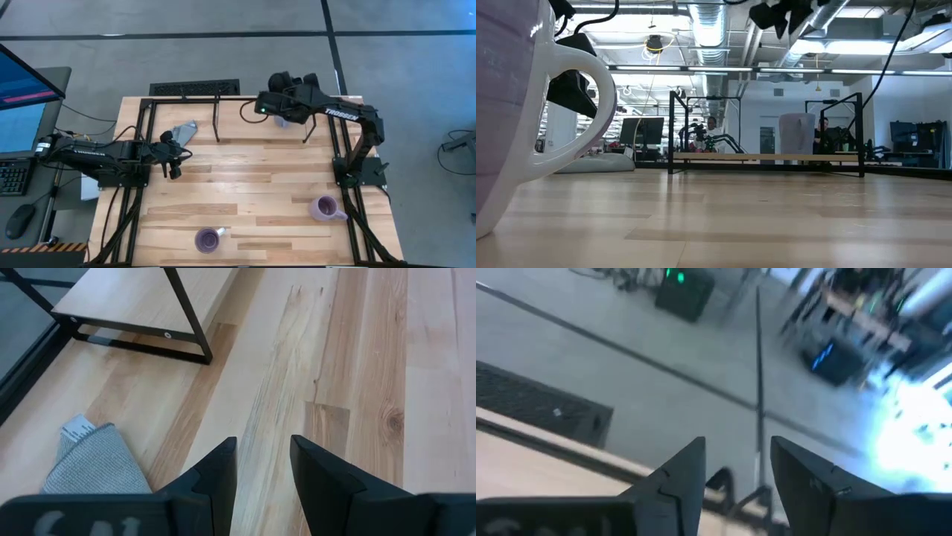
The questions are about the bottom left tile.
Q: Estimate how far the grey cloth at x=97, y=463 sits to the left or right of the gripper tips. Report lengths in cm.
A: 12.7 cm left
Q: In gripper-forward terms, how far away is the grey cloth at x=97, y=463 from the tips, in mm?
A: 70 mm
